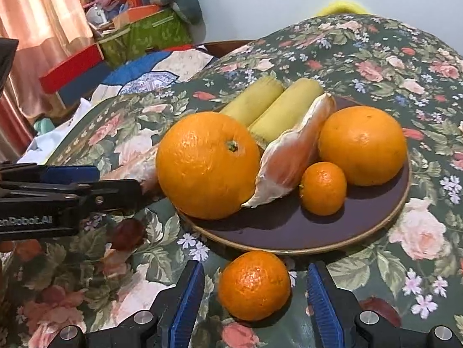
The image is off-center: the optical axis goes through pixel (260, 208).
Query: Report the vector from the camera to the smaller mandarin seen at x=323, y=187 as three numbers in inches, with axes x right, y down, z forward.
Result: 1.6, -0.4, 5.9
